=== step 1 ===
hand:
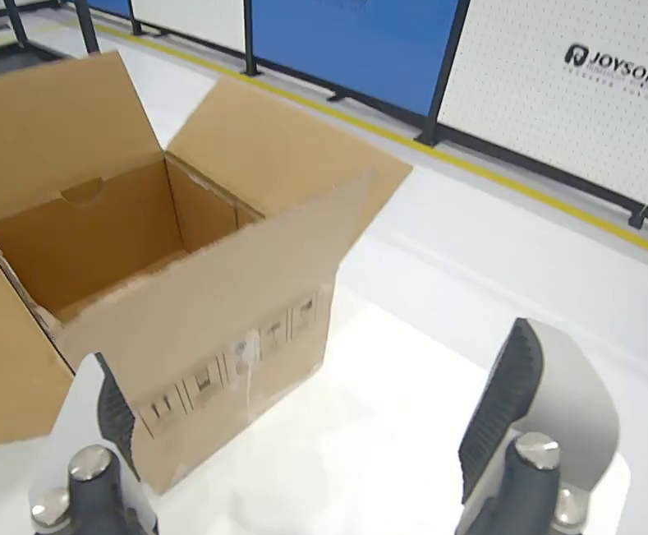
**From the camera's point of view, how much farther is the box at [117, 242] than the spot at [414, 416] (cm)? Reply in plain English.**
By about 9 cm.

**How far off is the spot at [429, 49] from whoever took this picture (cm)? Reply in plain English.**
That's 222 cm.

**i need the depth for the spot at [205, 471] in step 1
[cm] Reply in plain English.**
Estimated at 38 cm.

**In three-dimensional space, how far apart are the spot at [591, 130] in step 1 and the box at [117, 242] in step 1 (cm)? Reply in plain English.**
That's roughly 222 cm.

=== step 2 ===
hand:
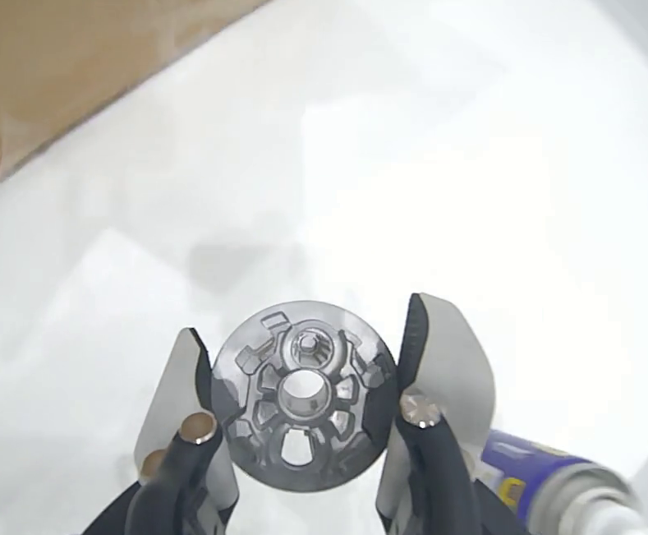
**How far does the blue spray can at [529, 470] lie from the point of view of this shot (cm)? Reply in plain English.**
I'd estimate 14 cm.

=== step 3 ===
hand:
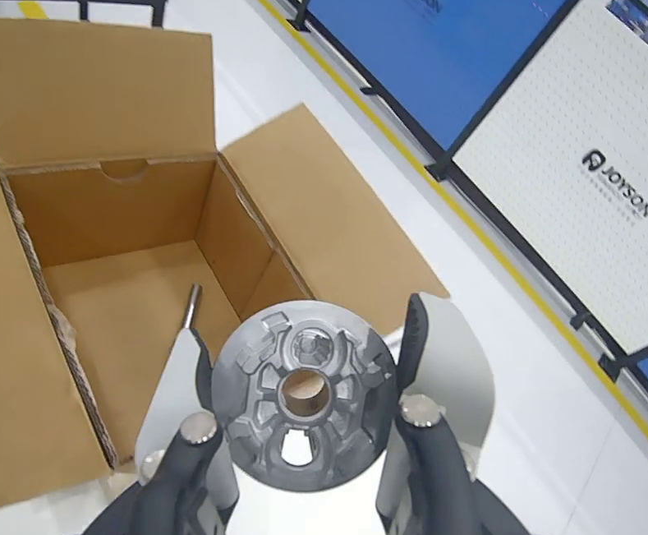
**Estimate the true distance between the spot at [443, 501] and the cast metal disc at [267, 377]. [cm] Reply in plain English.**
approx 6 cm

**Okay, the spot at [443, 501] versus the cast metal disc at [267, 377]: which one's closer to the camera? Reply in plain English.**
The nearer one is the spot at [443, 501].

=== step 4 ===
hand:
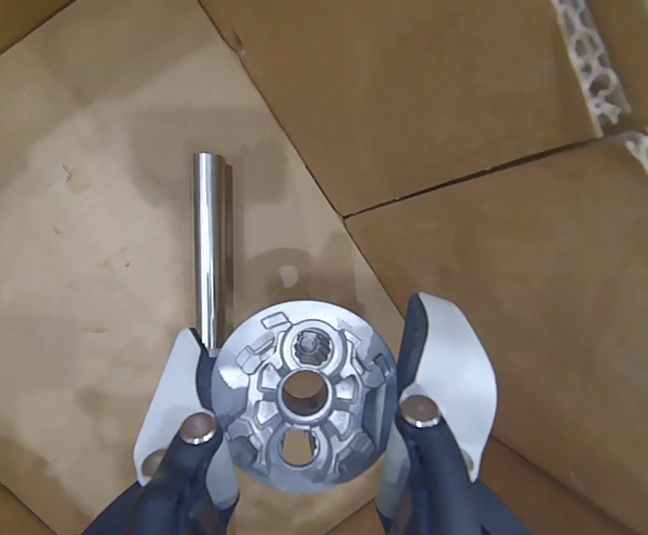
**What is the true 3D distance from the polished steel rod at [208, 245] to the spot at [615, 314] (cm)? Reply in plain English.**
Looks like 15 cm.

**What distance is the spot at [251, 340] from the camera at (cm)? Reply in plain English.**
Its depth is about 11 cm.

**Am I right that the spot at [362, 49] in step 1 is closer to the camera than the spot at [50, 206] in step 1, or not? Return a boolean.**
False

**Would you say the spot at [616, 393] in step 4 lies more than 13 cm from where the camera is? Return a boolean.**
False

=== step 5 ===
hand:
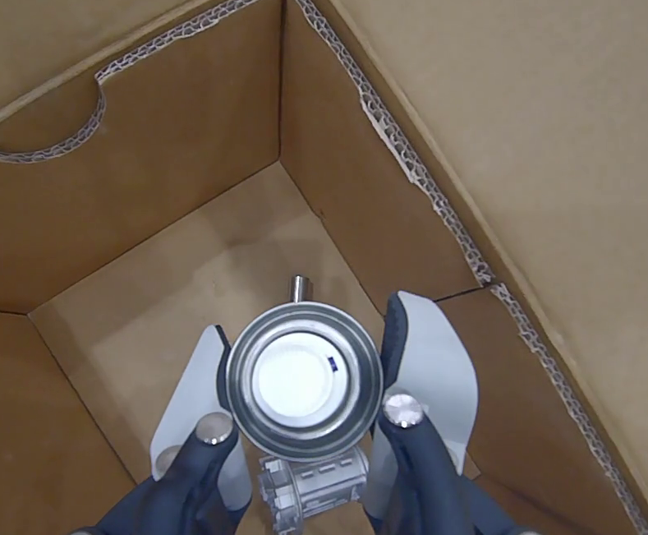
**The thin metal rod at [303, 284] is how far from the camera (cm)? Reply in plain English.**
Approximately 29 cm.

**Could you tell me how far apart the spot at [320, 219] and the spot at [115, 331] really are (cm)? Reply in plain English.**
Approximately 17 cm.

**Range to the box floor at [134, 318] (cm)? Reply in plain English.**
I'd say 28 cm.

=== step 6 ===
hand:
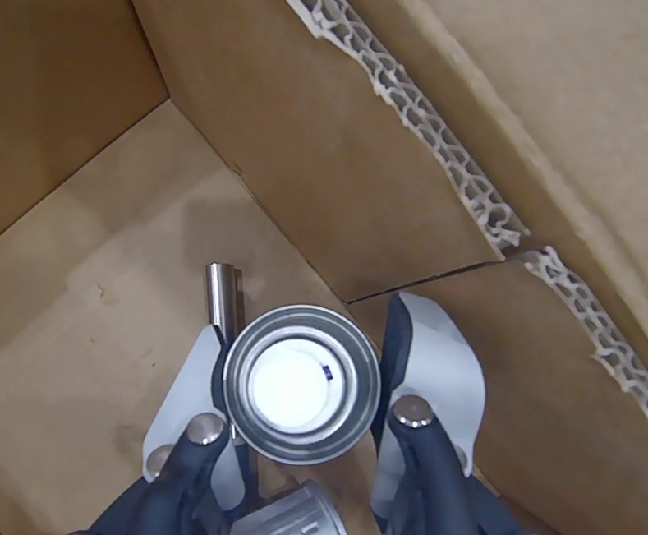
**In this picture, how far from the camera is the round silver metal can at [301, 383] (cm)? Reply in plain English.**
Somewhere near 9 cm.

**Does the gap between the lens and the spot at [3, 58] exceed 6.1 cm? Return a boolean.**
True

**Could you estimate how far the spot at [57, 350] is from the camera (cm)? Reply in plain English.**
Estimated at 19 cm.

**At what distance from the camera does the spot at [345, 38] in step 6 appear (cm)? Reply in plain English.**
7 cm, roughly.

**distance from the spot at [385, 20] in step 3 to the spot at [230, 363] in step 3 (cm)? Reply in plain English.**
Somewhere around 278 cm.

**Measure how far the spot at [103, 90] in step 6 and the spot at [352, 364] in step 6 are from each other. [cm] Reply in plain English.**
I'd say 16 cm.

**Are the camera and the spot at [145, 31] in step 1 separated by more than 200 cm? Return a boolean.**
True

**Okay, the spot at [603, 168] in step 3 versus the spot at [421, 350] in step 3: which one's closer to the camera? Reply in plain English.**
The spot at [421, 350] in step 3.

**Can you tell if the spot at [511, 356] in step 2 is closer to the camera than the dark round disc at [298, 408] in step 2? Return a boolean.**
False

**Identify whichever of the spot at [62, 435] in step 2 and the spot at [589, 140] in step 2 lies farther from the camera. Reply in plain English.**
I think the spot at [589, 140] in step 2.

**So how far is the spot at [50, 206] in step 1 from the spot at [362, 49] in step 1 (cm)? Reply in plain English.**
Close to 240 cm.

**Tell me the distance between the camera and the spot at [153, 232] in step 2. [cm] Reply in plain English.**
21 cm.

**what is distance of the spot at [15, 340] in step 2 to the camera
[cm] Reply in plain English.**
20 cm or so.

